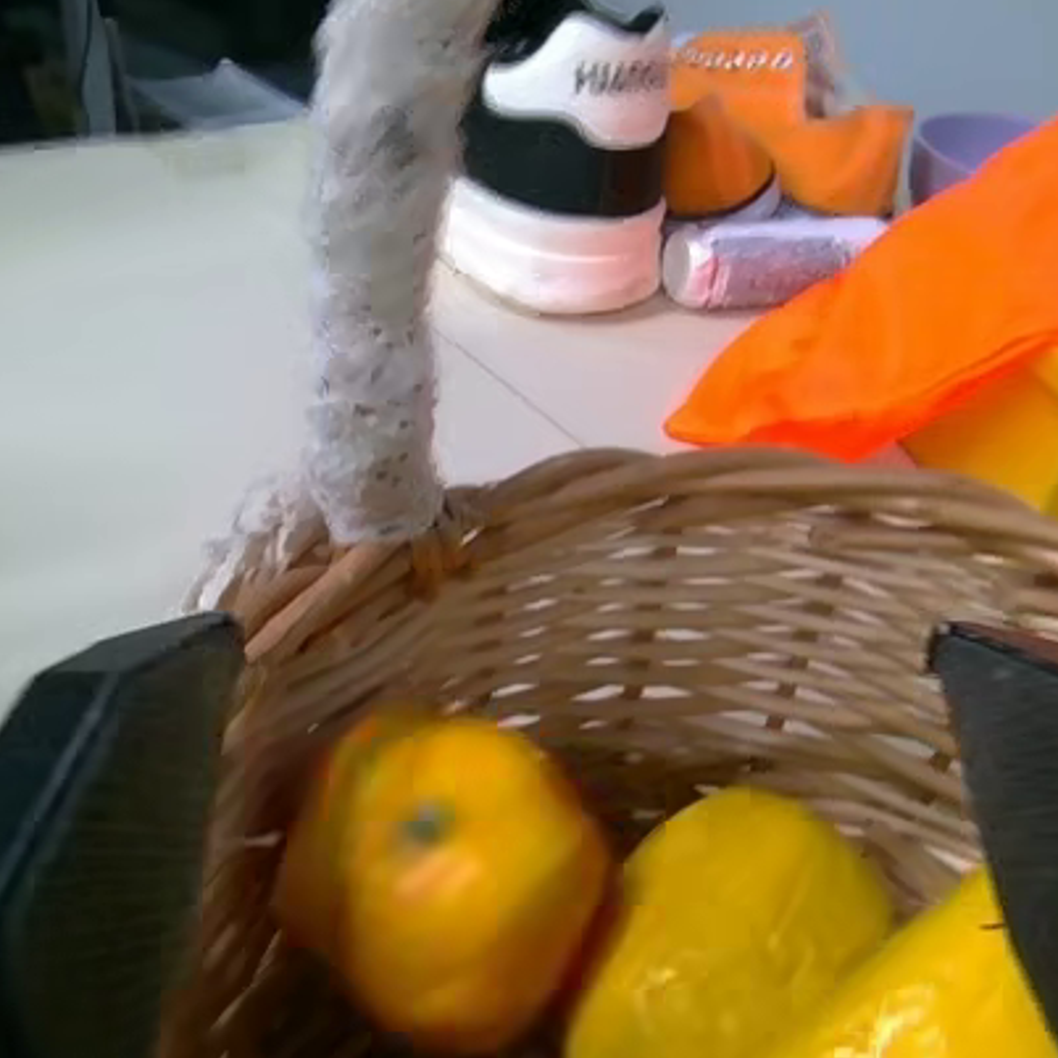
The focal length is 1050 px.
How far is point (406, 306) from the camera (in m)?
0.127
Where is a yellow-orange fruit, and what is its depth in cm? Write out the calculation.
Location: (438, 882)
Edge pixels: (371, 1017), (514, 732)
Size in pixels = √((514 − 371)² + (1017 − 732)²) = 319 px
True size ≈ 5.0 cm
Distance = focal length × true size ÷ size in pixels = 1050 × 5.0 ÷ 319 = 16.5 cm
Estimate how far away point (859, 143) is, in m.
0.504
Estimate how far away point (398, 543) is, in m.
0.152
